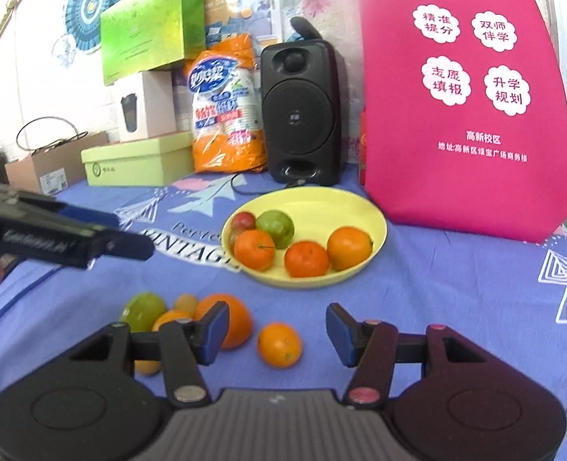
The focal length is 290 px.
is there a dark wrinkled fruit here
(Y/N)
N
Locate a loose orange and estimate the distance from the camera (cm).
column 279, row 345, 18.9 centimeters
Where in the image can you see a yellow plate?
column 369, row 215
Is the green fruit @ column 276, row 228 less than 14 centimeters from the camera? (Y/N)
N
